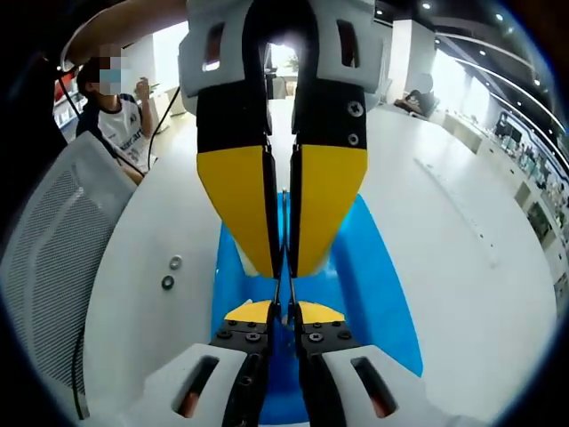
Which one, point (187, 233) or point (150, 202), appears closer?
point (187, 233)

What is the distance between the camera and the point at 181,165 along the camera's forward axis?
298 millimetres

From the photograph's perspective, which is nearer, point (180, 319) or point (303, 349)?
point (303, 349)

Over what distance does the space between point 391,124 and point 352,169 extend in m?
0.642

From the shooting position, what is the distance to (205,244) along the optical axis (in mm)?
187

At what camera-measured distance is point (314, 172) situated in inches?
2.13

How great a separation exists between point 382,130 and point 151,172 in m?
0.581

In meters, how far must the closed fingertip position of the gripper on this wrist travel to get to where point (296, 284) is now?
0.033

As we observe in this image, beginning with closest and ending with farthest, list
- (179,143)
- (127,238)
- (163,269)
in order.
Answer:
(163,269) → (127,238) → (179,143)

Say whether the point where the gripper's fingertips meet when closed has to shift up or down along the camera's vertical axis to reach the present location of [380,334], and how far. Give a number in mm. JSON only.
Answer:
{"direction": "down", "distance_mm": 27}

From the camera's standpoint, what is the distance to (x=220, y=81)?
0.151 ft

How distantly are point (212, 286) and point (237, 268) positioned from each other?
1.35 inches

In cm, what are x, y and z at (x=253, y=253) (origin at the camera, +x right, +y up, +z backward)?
(-1.1, -1.2, -6.3)

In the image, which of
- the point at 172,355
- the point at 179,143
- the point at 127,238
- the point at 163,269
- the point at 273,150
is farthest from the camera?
the point at 179,143

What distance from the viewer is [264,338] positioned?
0.068 m

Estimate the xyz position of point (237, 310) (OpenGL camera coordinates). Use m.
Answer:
(-0.026, -0.049, -0.088)

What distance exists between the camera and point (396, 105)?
171.4 cm

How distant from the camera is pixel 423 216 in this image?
0.219 meters

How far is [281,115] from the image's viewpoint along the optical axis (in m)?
0.478

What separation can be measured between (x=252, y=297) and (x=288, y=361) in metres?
0.063

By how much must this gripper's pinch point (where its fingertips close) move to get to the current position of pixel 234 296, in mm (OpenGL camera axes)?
(-44, 2, -6)

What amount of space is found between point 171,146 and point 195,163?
144 mm

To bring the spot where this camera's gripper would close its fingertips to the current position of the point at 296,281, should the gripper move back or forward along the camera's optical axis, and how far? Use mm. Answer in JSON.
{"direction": "forward", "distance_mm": 35}

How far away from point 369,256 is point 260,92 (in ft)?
0.453

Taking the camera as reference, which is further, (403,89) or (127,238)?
(403,89)

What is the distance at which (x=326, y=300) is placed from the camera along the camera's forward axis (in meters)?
0.147

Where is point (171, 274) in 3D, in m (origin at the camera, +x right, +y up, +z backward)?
(-0.118, -0.058, -0.159)
